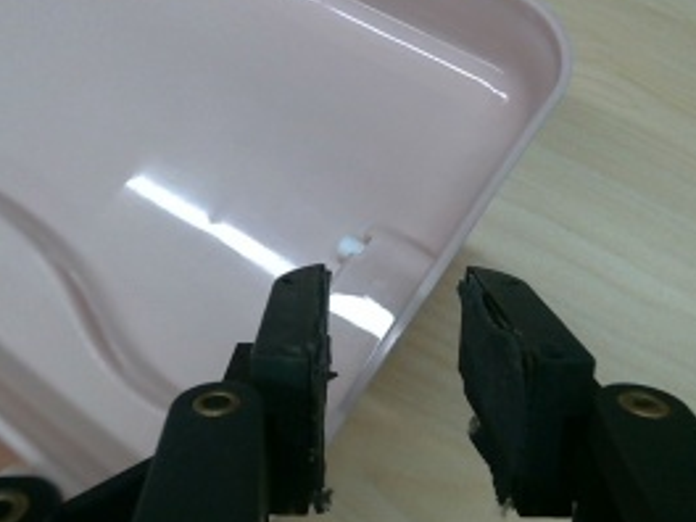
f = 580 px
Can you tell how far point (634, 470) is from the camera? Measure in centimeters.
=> Approx. 5.7 cm.
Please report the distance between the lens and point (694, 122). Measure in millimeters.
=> Approx. 246 mm.
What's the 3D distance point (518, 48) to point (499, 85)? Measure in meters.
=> Approx. 0.014 m.
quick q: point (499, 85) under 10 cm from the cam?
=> No.
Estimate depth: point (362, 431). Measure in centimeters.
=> Approx. 22.4 cm.
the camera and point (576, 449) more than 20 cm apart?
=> No.
